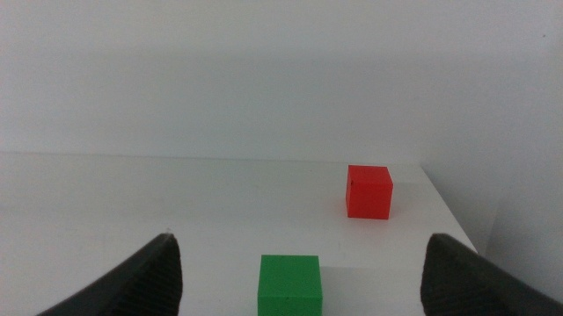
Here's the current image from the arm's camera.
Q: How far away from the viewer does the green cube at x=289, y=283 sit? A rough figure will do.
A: 0.31 m
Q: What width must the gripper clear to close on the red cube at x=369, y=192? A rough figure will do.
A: 0.05 m
